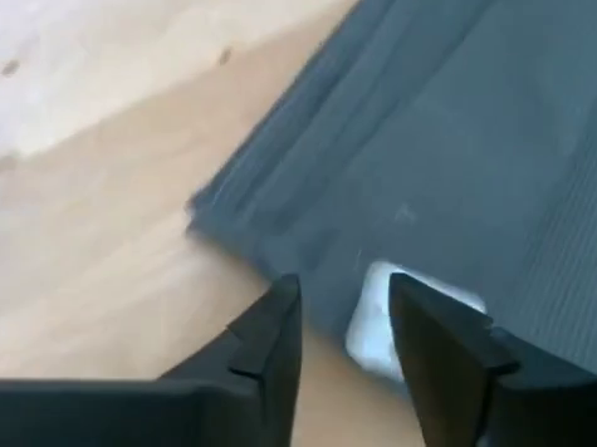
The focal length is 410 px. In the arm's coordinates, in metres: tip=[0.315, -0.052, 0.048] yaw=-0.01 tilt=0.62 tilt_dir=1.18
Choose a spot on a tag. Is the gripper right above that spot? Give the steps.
Tag: pixel (376, 324)
Going straight down, the gripper lands at: (294, 302)
Offset right in the image ≈ 0.029 m
Offset up in the image ≈ -0.009 m
Image right, in the arm's axes = (cos(yaw), sin(yaw)) = (cos(-0.01), sin(-0.01)) = (1.000, -0.010)
Image up, in the arm's axes = (-sin(yaw), cos(yaw)) = (0.010, 1.000)
Move = offset right × image right + offset up × image up = 0.029 × (1.000, -0.010) + (-0.009) × (0.010, 1.000) = (0.029, -0.009) m
Target = tip + move = (0.315, -0.052) + (0.029, -0.009) = (0.344, -0.061) m
Length of the move = √(0.029² + (-0.009)²) = 0.030 m
Lined up (within 0.02 m)? 0.030 ≥ 0.02, so no
